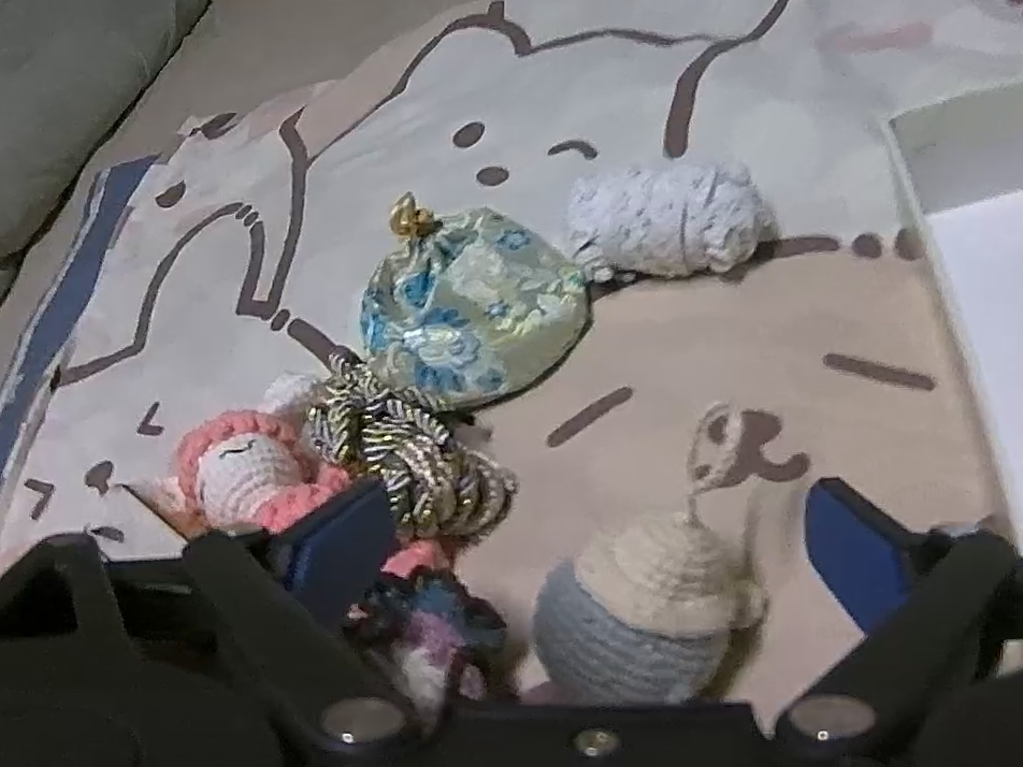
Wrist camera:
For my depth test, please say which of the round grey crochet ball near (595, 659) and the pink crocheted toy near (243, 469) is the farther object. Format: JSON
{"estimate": "pink crocheted toy"}

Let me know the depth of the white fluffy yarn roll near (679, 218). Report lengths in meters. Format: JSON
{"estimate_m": 0.287}

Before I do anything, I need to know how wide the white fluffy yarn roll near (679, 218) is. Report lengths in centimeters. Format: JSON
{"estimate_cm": 4.2}

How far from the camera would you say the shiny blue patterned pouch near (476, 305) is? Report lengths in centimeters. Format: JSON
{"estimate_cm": 30.4}

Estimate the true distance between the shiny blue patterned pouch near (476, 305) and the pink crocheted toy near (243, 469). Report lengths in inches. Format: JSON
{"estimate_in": 4.4}

